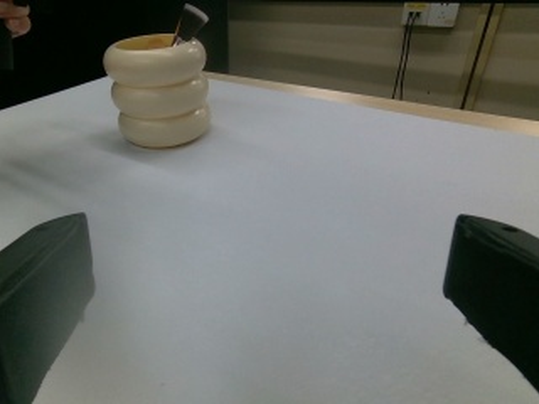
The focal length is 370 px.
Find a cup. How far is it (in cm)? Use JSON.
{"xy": [155, 69], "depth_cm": 33.5}
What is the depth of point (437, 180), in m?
0.301
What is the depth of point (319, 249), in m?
0.242
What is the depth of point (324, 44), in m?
1.477
